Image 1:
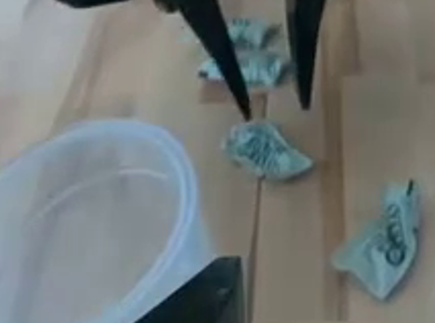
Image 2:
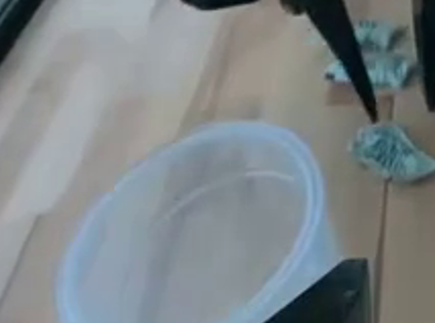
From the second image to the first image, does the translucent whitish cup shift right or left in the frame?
Left
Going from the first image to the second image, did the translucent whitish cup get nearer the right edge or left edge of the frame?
Right edge
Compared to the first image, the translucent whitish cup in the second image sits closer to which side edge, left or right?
Right
